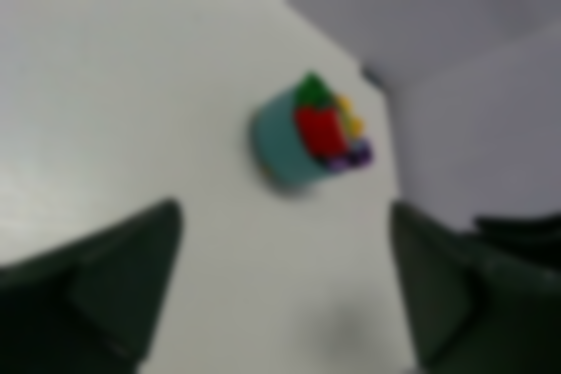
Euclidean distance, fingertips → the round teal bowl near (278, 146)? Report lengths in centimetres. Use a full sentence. The round teal bowl near (278, 146) sits 37.6 centimeters from the gripper's fingertips.
